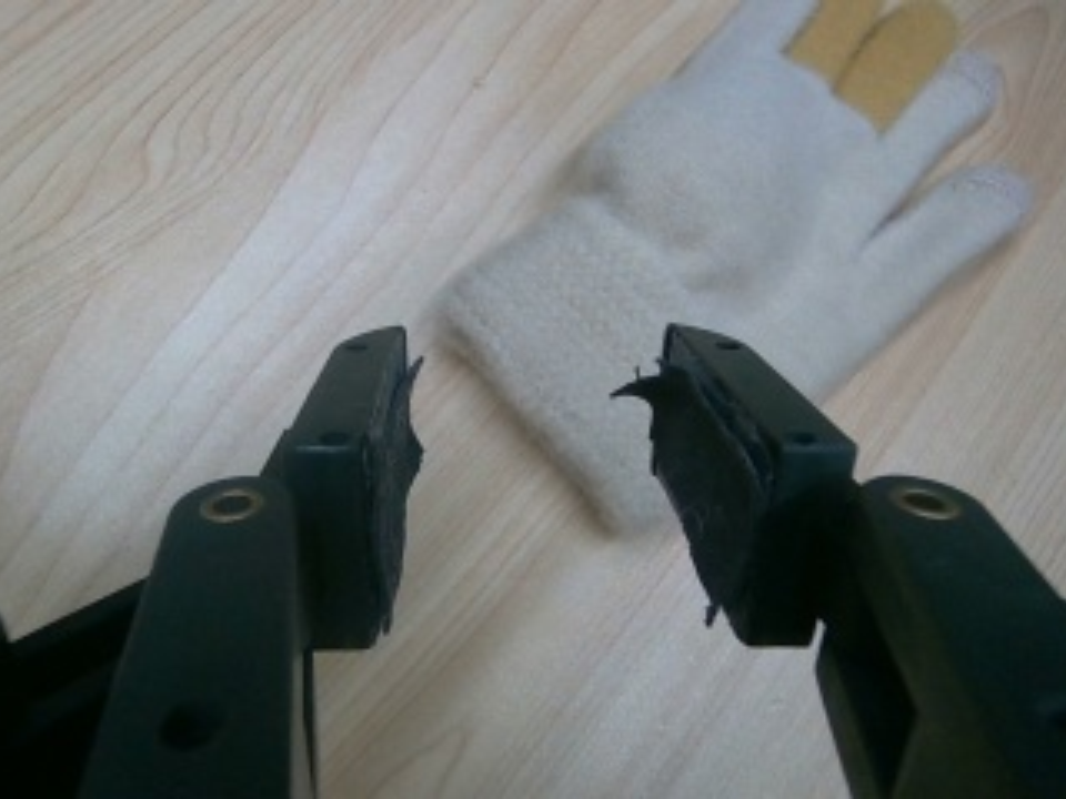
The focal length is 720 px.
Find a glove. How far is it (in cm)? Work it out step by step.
Pixel: (734, 224)
Opposite edges: (632, 104), (860, 361)
Size in pixels = sqrt((860 - 632)**2 + (361 - 104)**2) = 344 px
True size ~ 8.7 cm
Depth = focal length * true size / size in pixels = 720 * 8.7 / 344 = 18.2 cm
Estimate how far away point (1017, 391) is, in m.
0.195
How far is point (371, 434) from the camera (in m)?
0.082
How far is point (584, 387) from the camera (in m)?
0.163
